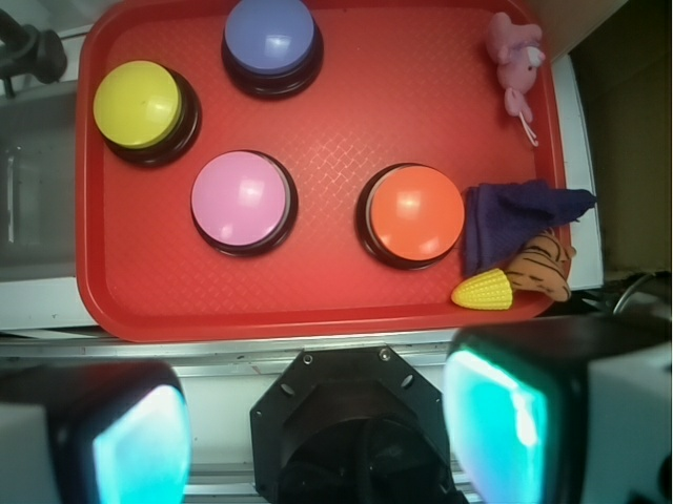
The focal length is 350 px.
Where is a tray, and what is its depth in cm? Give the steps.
Pixel: (421, 305)
Edge pixels: (77, 171), (563, 171)
Span in pixels = 563 − 77 = 486 px
Real span ≈ 41.5 cm
Depth = focal length × real span / span in pixels = 350 × 41.5 / 486 = 29.9 cm
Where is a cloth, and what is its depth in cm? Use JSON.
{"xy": [510, 221], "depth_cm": 27.5}
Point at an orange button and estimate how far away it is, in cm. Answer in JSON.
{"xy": [417, 213], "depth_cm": 26.1}
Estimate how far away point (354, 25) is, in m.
0.303
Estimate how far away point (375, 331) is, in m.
0.283
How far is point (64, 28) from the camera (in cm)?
29.8
